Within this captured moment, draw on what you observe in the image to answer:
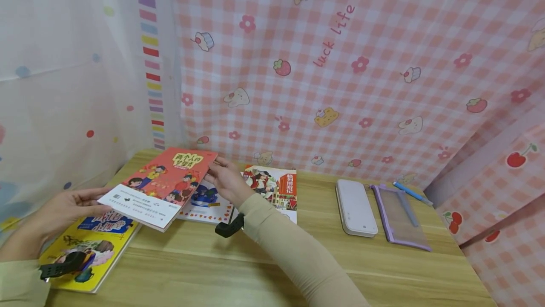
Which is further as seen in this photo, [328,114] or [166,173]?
[328,114]

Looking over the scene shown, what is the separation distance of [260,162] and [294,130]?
0.182 metres

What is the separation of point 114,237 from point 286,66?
1.931 feet

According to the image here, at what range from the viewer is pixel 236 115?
0.629 m

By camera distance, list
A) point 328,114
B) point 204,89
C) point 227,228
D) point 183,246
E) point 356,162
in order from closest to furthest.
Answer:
point 227,228 → point 183,246 → point 204,89 → point 328,114 → point 356,162

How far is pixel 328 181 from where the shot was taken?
2.443 feet

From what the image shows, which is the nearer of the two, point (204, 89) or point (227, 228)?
point (227, 228)

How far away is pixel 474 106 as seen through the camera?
543 millimetres

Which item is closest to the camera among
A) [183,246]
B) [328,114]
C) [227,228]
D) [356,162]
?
[227,228]

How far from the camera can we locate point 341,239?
566 mm

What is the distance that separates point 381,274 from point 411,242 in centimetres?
15.1

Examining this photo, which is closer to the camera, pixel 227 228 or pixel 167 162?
pixel 227 228

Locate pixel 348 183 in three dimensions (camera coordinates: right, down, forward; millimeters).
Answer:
(238, 108, 686)

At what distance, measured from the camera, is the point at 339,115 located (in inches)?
23.63

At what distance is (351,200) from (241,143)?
1.289 ft

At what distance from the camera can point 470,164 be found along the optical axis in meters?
0.638

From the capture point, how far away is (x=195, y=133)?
63.8 centimetres

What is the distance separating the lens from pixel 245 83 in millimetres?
554

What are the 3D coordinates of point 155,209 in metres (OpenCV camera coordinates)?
(-0.253, 0.132, 0.454)

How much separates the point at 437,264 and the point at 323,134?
47.2 centimetres

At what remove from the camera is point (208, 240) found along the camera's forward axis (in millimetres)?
506

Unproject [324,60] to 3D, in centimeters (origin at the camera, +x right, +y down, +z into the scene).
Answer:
(11.9, -24.8, 51.2)

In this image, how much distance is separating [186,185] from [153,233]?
14.5cm
